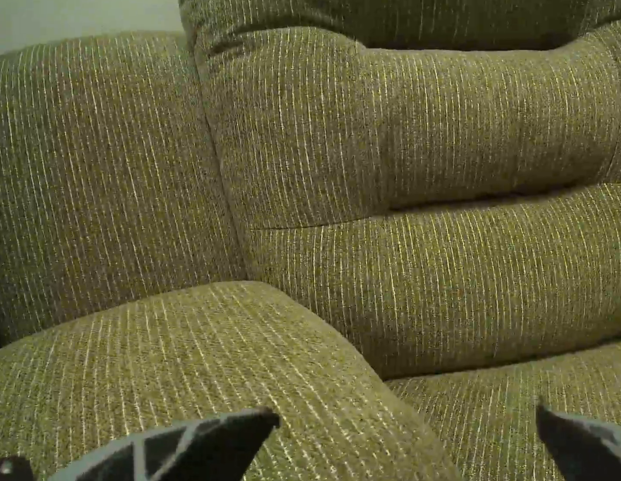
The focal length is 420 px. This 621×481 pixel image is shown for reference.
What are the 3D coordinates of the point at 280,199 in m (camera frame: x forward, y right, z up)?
(0.496, -0.036, 0.048)

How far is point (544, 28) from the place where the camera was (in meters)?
0.522

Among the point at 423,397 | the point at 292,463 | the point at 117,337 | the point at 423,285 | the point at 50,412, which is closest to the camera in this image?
the point at 292,463

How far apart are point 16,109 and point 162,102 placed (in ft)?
0.561

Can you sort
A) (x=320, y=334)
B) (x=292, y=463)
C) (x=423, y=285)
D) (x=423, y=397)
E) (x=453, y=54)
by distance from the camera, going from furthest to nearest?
(x=453, y=54) → (x=423, y=285) → (x=423, y=397) → (x=320, y=334) → (x=292, y=463)

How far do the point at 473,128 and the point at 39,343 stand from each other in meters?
0.485

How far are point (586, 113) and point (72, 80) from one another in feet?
2.025

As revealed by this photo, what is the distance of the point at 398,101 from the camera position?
484 millimetres

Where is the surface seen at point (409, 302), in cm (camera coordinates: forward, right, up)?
(47.5, 11.0, -6.8)

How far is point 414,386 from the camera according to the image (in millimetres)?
466

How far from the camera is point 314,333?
31.6 cm

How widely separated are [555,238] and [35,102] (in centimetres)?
63.7

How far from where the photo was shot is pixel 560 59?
0.492 metres

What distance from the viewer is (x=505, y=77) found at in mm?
483

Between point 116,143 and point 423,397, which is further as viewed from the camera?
point 116,143

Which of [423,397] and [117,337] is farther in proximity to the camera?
[423,397]

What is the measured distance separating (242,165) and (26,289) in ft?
0.914

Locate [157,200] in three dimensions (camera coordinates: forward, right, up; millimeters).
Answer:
(542, -186, 50)

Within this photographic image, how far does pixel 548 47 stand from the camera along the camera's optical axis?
1.769 ft

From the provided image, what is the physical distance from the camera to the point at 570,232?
1.552ft

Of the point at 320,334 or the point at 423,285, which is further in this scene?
the point at 423,285

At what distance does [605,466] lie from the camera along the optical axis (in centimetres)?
6.8

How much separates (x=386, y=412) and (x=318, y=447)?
0.149 ft
